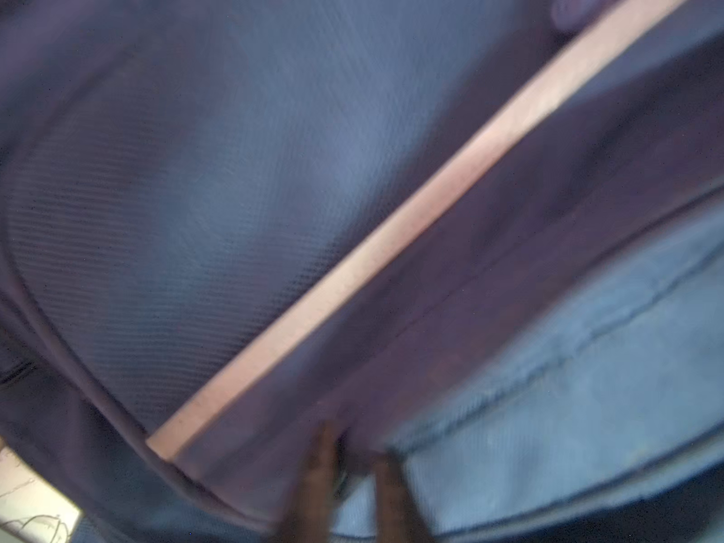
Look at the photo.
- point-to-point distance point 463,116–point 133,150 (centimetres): 9
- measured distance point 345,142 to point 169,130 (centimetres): 5
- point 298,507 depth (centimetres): 6
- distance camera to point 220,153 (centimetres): 9
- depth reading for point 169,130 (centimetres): 8
